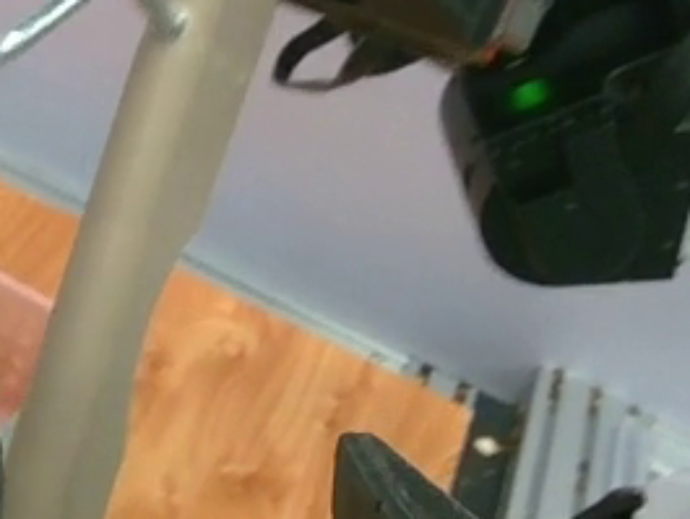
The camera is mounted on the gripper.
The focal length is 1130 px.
Q1. Which is further off, the spot at (95,58) or the spot at (282,512)?
A: the spot at (282,512)
B: the spot at (95,58)
A1. B: the spot at (95,58)

Q2. How far back from the lens is the spot at (363,272)?
A: 1792 mm
B: 876 mm
A2. B: 876 mm

Q3. From this vantage point, how far off is the spot at (204,329)?
A: 752 mm
B: 1086 mm
C: 1570 mm
A3. A: 752 mm

Q4. Let me know the depth of the spot at (542,324).
A: 860 mm
B: 441 mm
C: 116 mm
D: 226 mm
A4. A: 860 mm

